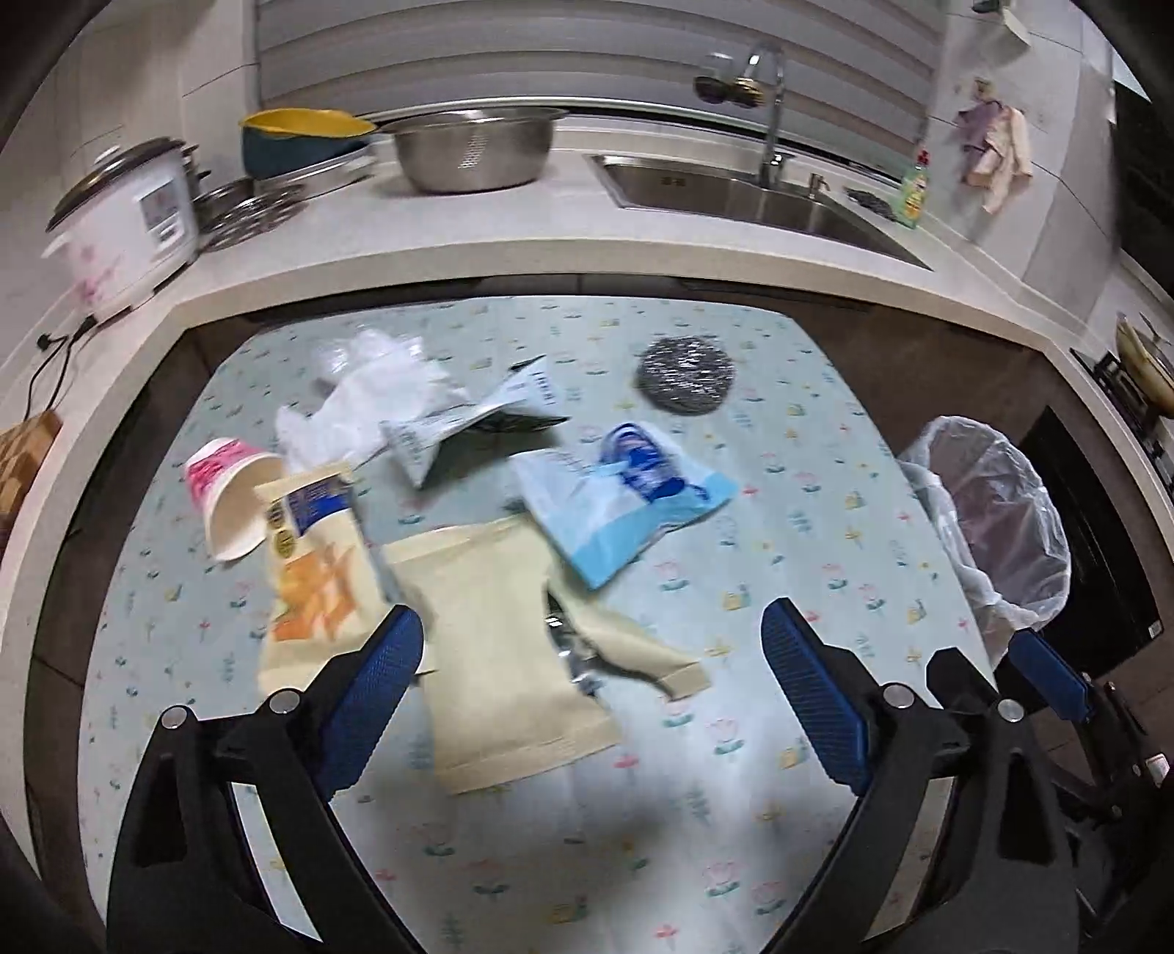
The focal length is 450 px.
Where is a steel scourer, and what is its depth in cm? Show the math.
Pixel: (686, 374)
Endpoints: (636, 370), (734, 379)
Size in the image = √((734 - 636)² + (379 - 370)²) = 98 px
Actual size ≈ 7.8 cm
Distance from the camera = focal length × actual size / size in the image = 450 × 7.8 / 98 = 35.8 cm
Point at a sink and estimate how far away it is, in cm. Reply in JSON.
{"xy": [742, 191], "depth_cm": 78.9}
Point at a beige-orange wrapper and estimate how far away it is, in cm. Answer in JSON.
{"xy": [316, 565], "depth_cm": 20.1}
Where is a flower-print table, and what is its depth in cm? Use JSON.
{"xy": [807, 456], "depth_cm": 32.4}
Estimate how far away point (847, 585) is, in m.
0.252
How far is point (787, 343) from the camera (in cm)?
43.2
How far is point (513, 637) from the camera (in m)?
0.194
